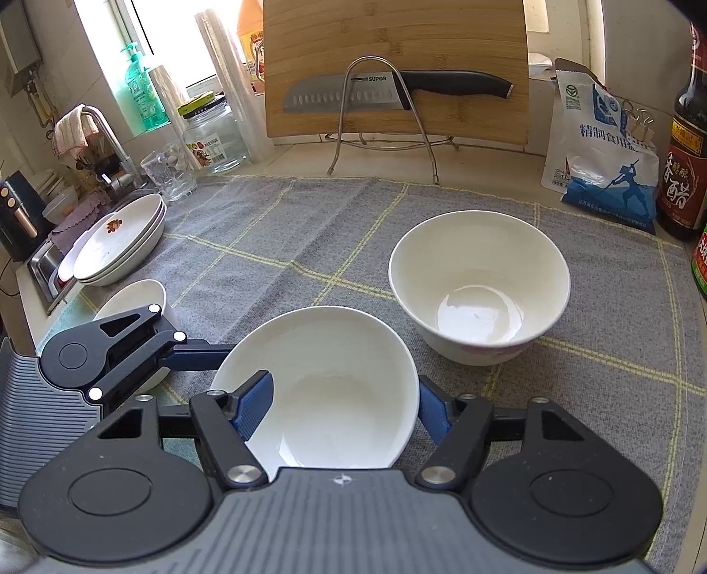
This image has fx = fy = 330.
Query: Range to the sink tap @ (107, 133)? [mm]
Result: 567 mm
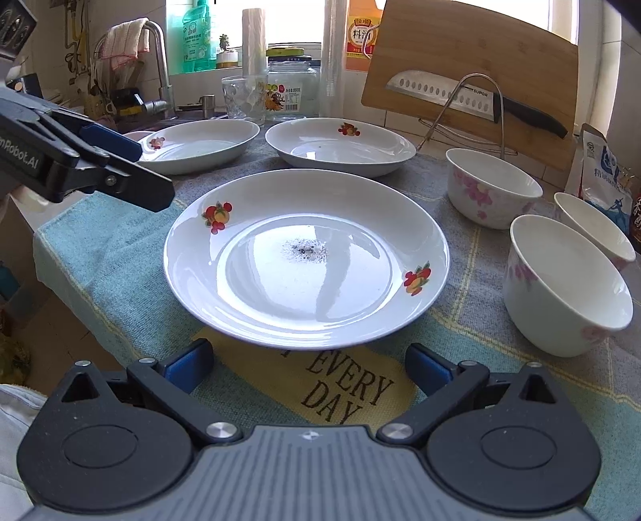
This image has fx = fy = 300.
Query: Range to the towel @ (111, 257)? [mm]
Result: 203 mm
